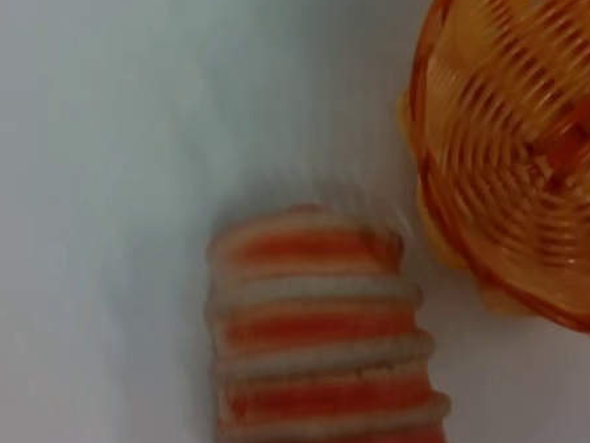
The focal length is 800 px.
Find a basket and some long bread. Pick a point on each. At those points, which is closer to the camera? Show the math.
Basket: at (547, 118), depth ~ 25.2 cm
Long bread: at (321, 354), depth ~ 19.1 cm
Compare the depths: 19.1 < 25.2
Answer: long bread
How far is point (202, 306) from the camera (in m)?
0.23
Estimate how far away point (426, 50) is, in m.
0.22
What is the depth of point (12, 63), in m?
0.24
